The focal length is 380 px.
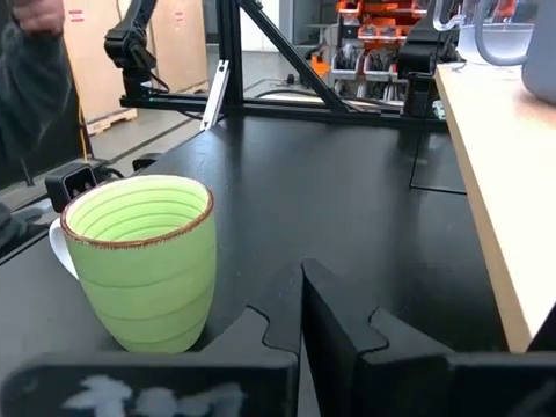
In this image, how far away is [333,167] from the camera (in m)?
0.577

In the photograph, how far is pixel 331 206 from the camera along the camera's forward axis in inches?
18.38

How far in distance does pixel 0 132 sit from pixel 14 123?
0.025 m

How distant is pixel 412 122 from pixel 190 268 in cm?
59.8

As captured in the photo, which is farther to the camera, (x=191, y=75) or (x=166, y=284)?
(x=191, y=75)

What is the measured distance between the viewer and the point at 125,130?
124.79 inches

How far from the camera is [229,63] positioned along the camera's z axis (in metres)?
0.751

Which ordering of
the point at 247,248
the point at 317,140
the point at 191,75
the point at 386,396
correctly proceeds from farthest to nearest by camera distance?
the point at 191,75, the point at 317,140, the point at 247,248, the point at 386,396

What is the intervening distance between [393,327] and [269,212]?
1.294ft

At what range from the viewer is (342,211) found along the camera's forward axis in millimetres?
457

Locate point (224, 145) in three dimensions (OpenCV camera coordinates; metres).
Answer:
(-0.098, -0.114, 0.678)

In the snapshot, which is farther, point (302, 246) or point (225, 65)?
point (225, 65)

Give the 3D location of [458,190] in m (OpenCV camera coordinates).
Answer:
(0.231, -0.023, 0.494)

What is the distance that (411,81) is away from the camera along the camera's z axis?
2.201 feet

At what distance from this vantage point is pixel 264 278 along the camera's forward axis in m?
0.351

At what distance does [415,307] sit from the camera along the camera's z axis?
313mm

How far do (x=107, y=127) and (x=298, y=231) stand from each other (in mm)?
3134

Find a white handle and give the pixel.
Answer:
(60, 248)
